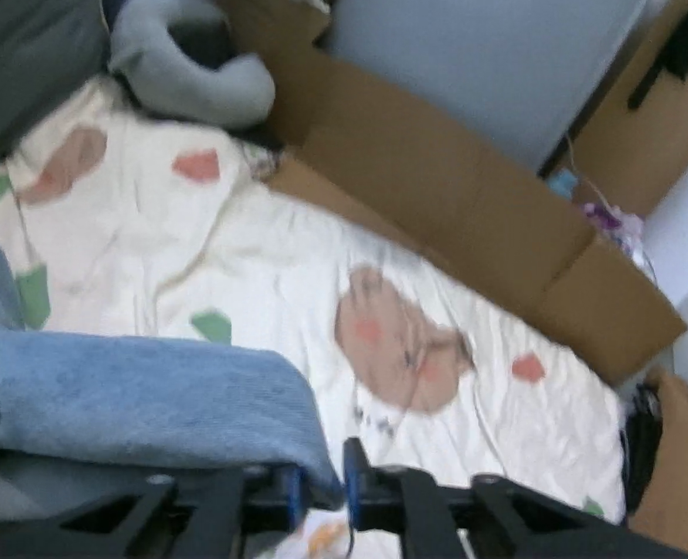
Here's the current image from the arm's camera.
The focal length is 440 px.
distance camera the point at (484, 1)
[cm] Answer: 57
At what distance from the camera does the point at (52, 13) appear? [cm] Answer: 40
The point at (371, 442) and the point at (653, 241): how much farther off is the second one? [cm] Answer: 35
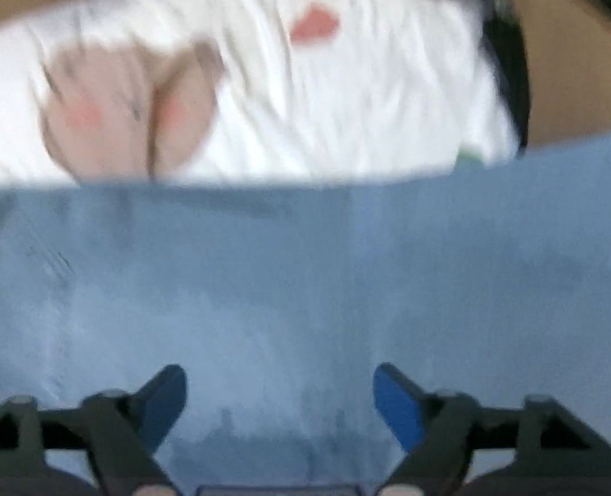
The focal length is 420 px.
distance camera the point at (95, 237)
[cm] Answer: 31
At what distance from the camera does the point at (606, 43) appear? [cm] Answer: 40
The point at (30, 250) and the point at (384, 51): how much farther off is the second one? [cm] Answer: 16
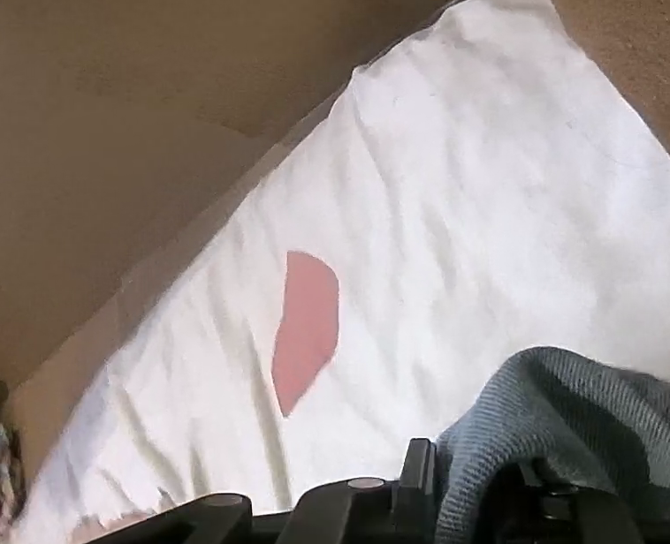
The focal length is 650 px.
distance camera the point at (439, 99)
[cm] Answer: 28
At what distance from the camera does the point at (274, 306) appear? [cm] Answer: 34
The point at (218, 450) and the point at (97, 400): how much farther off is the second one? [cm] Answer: 13
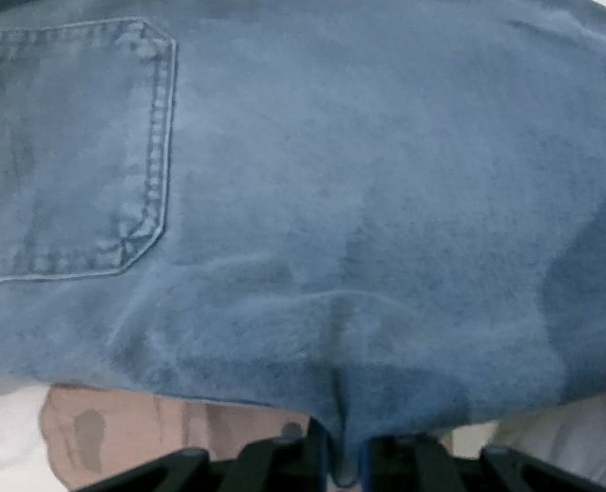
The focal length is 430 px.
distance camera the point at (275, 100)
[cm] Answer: 19
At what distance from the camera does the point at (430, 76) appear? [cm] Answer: 19
